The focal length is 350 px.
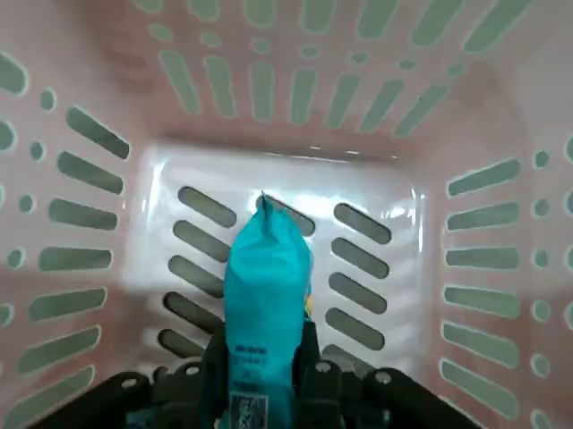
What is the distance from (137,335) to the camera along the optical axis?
16.9 centimetres

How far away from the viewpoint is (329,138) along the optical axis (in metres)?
0.175

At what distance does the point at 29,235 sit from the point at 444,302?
0.166m

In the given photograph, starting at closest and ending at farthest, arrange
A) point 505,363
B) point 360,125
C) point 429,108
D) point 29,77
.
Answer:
point 29,77 → point 505,363 → point 429,108 → point 360,125

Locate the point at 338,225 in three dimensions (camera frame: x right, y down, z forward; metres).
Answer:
(0.027, 0.005, 0.182)

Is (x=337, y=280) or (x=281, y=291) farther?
(x=337, y=280)

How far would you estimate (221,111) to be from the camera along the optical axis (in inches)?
6.36

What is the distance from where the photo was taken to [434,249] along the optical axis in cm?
17.2

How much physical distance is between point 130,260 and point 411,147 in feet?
0.492

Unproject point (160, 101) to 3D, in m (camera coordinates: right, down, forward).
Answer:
(-0.057, -0.051, 0.154)

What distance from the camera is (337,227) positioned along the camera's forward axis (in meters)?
0.182

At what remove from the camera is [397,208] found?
184 millimetres

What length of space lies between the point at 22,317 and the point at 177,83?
0.100 m

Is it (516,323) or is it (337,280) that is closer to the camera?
(516,323)

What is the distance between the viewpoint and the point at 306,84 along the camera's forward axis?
0.440 ft

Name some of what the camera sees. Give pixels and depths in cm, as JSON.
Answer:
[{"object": "teal packet", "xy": [260, 313], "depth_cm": 12.7}, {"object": "pink basket", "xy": [192, 160], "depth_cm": 18.2}]

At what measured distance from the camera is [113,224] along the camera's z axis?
15.6 centimetres

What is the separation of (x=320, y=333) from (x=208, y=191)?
9.3 cm
